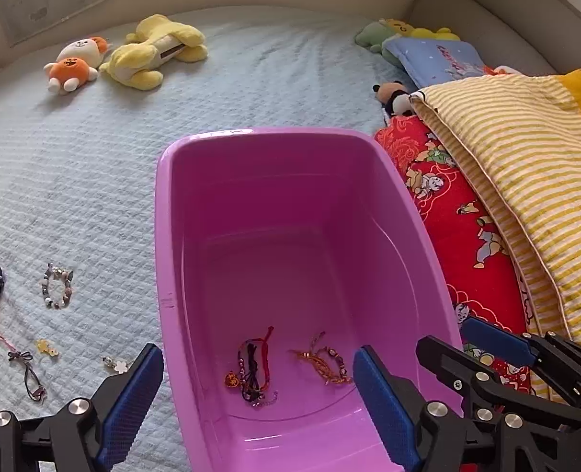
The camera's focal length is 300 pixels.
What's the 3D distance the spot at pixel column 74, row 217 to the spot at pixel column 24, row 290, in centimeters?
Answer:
15.3 cm.
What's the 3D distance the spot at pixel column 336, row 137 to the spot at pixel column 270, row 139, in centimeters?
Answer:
7.7 cm.
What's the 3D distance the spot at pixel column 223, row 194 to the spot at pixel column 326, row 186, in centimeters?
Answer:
13.6 cm.
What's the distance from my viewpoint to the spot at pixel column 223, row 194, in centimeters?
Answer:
35.3 cm.
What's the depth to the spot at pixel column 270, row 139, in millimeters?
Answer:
304 mm.
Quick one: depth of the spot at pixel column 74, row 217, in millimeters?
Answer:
395 mm.
